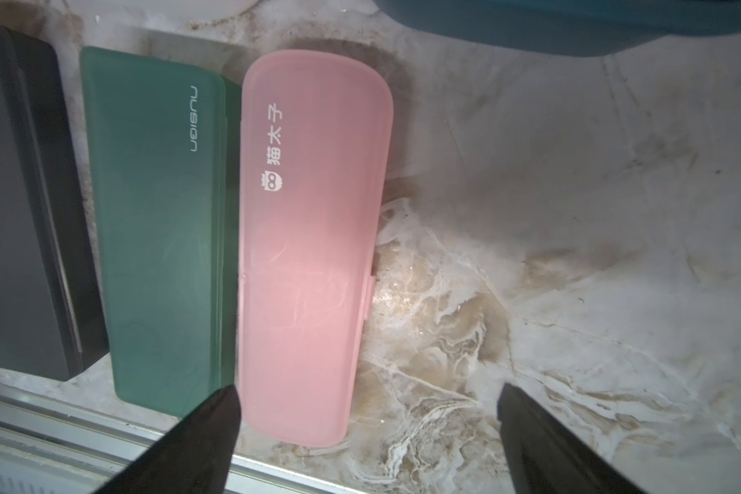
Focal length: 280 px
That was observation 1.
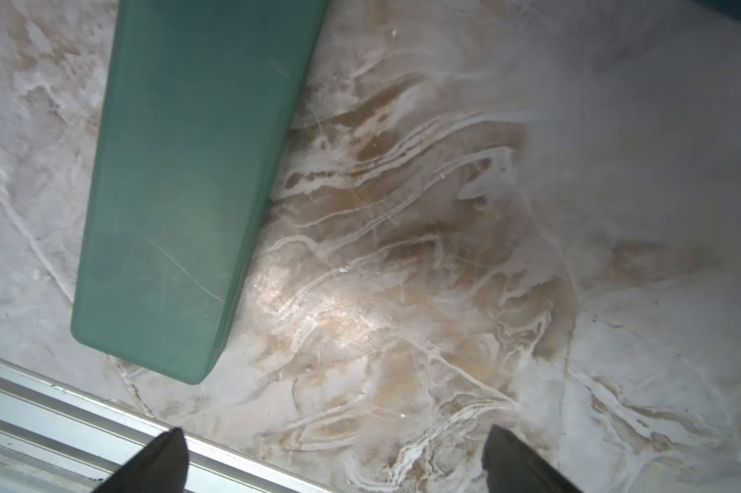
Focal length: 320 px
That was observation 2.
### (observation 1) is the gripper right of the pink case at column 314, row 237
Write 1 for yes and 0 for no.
1

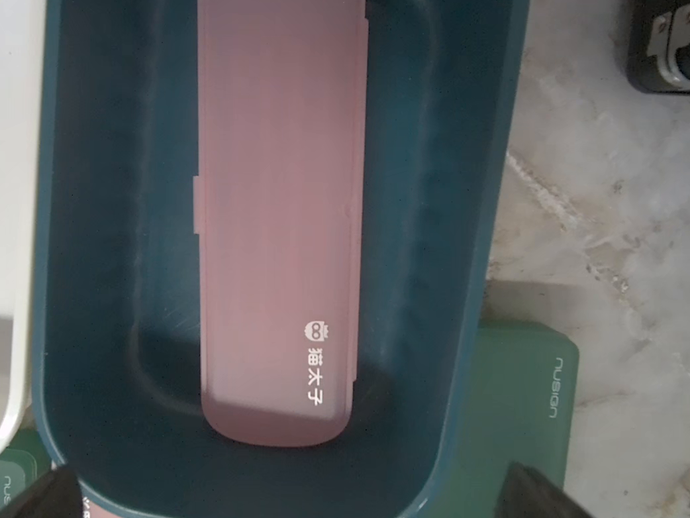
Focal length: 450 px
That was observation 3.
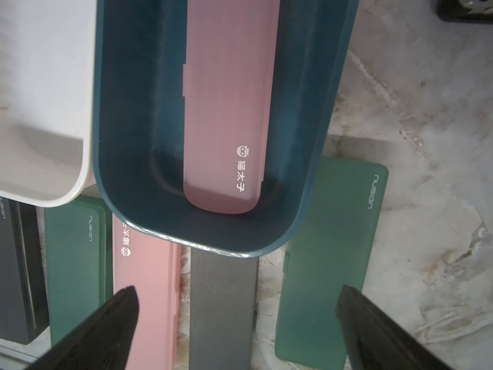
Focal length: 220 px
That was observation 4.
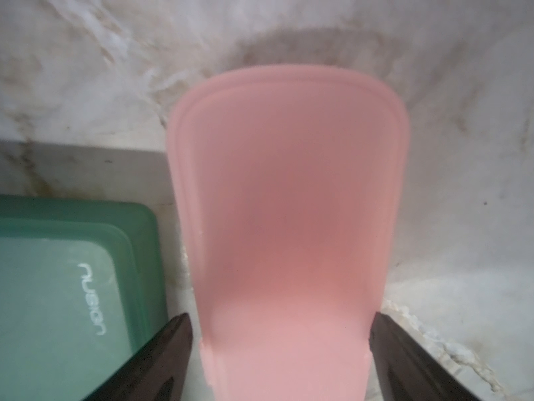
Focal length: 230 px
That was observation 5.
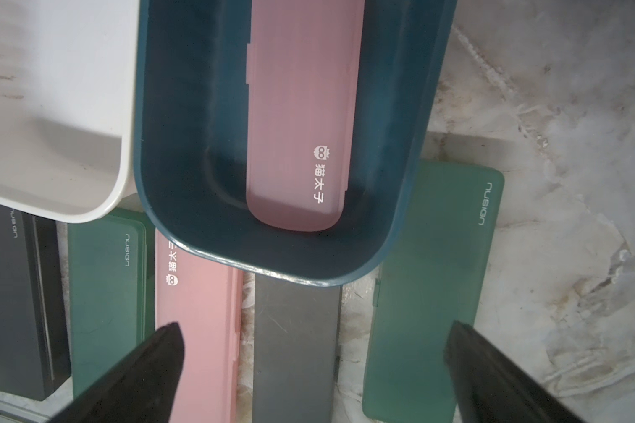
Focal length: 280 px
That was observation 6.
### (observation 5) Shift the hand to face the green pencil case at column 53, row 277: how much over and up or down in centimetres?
7.2 cm left, 3.6 cm up

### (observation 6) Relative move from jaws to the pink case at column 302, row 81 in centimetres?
1.1 cm left, 5.8 cm up, 13.4 cm forward

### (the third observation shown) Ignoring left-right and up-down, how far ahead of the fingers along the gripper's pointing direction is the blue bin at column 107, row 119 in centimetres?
~13.0 cm

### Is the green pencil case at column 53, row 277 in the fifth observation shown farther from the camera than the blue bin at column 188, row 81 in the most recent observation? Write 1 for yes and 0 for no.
0

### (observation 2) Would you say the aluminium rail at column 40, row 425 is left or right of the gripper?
left

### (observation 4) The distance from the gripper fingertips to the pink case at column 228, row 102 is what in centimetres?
~13.9 cm

